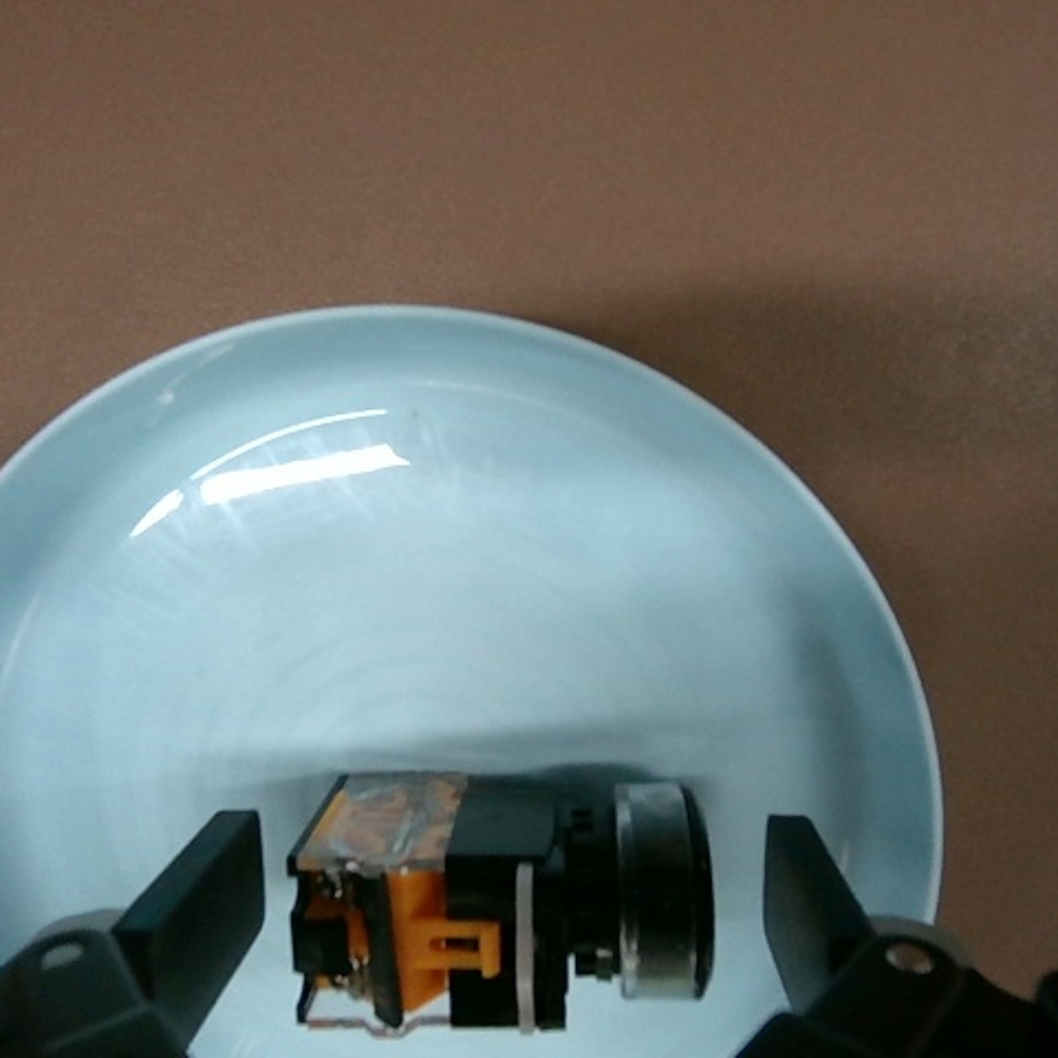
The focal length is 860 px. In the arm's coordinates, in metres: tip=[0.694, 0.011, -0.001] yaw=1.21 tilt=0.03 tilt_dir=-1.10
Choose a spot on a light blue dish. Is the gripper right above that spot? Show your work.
Light blue dish: at (408, 574)
Going straight down, the gripper lands at: (513, 861)
Offset right in the picture ~ -0.017 m
Offset up in the picture ~ 0.057 m
Picture right, in the arm's axes = (cos(yaw), sin(yaw)) = (cos(1.21), sin(1.21)) = (0.353, 0.936)
Picture up, in the arm's axes = (-sin(yaw), cos(yaw)) = (-0.936, 0.353)
Move = offset right * picture right + offset up * picture up = -0.017 * (0.353, 0.936) + 0.057 * (-0.936, 0.353) = (-0.059, 0.004) m
New position = tip + move = (0.694, 0.011) + (-0.059, 0.004) = (0.635, 0.015) m
Distance to move = sqrt((-0.059)**2 + 0.004**2) = 0.059 m
Lined up (within 0.02 m)? 0.059 >= 0.02, so no
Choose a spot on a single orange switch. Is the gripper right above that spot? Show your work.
Single orange switch: at (494, 900)
Going straight down, the gripper lands at: (513, 861)
Offset right in the picture ~ 0.000 m
Offset up in the picture ~ 0.009 m (measured parallel to the ground, though from here the point appears below the landing spot)
Picture right, in the arm's axes = (cos(yaw), sin(yaw)) = (cos(1.21), sin(1.21)) = (0.353, 0.936)
Picture up, in the arm's axes = (-sin(yaw), cos(yaw)) = (-0.936, 0.353)
Move = offset right * picture right + offset up * picture up = 0.000 * (0.353, 0.936) + 0.009 * (-0.936, 0.353) = (-0.008, 0.003) m
New position = tip + move = (0.694, 0.011) + (-0.008, 0.003) = (0.686, 0.014) m
Distance to move = sqrt((-0.008)**2 + 0.003**2) = 0.009 m
Lined up (within 0.02 m)? 0.009 < 0.02, so yes
